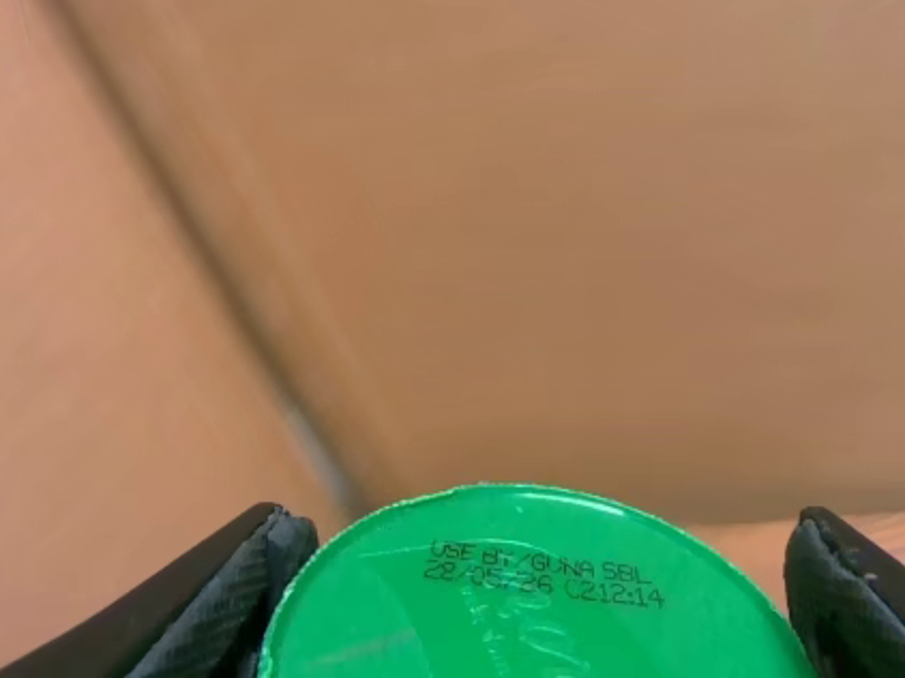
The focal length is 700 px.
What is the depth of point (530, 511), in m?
0.091
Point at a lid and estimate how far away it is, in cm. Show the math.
Location: (498, 580)
Opposite edges: (294, 581), (747, 581)
Size in the image = 747 - 294 = 453 px
True size ≈ 5.3 cm
Distance = focal length × true size / size in the image = 700 × 5.3 / 453 = 8.2 cm
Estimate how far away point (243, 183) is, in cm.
55.6
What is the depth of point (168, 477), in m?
0.588
